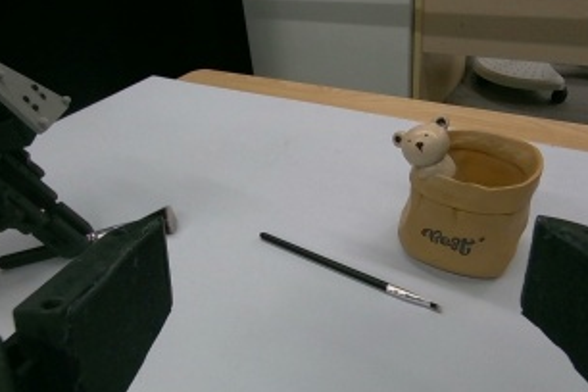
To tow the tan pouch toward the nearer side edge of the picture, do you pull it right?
yes
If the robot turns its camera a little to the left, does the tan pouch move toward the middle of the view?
no
